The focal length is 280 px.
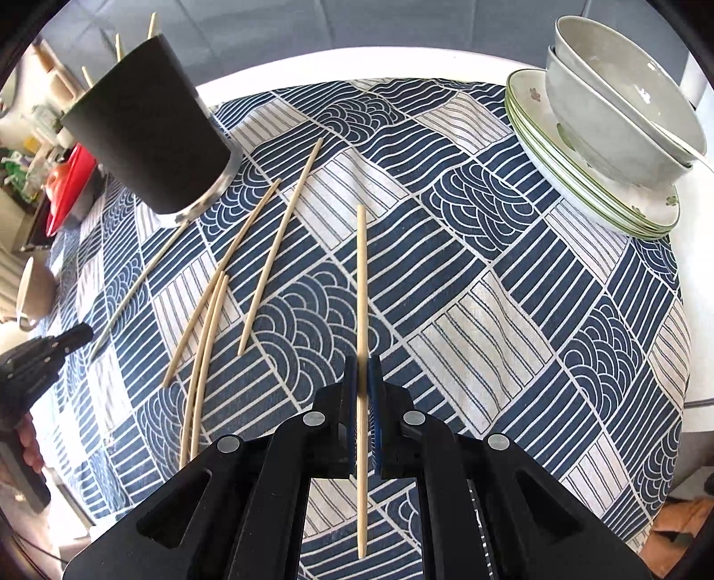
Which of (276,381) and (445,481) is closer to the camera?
(445,481)

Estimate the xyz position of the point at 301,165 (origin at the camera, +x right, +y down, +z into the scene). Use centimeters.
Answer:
(-4.8, -10.9, 22.0)

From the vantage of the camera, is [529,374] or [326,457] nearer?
[326,457]

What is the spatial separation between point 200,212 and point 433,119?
0.772ft

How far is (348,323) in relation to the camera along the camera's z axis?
16.8 centimetres

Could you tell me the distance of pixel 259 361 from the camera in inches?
6.59

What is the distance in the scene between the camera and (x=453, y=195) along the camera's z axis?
7.39 inches

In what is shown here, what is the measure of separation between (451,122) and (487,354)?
0.21 metres

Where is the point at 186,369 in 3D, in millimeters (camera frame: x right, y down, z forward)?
(-128, 59, 172)

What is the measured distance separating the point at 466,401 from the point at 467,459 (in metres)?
0.08

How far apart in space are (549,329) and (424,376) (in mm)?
90

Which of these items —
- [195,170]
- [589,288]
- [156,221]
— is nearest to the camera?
[589,288]

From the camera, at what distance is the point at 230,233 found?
0.20 metres

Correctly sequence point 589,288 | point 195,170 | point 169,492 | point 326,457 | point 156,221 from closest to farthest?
1. point 169,492
2. point 326,457
3. point 589,288
4. point 195,170
5. point 156,221

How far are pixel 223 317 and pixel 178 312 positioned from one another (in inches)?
1.92

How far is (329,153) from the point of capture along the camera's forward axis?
0.717 ft

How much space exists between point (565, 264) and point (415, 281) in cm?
11.7

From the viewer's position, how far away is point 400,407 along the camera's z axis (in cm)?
8.7

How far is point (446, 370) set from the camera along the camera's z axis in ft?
0.49

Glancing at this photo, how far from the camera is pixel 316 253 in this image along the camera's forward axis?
7.38 inches

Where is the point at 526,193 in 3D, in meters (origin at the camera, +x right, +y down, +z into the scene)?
(0.135, -0.078, 0.180)

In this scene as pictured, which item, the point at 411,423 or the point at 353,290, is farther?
the point at 353,290

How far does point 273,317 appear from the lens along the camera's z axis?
17.6 centimetres
